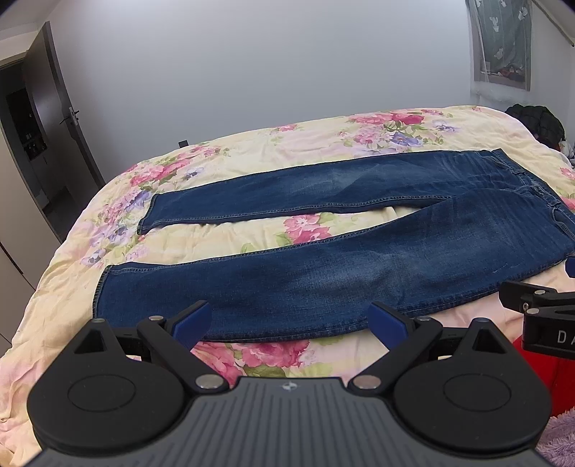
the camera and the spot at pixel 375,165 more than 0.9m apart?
No
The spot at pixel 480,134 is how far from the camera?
Approximately 0.68m
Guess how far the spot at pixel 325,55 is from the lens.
Approximately 1.66m
